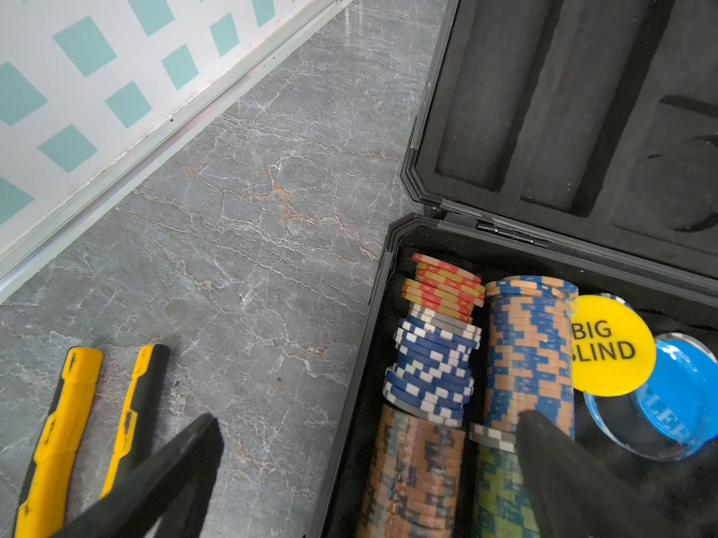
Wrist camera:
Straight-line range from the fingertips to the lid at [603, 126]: 20 cm.
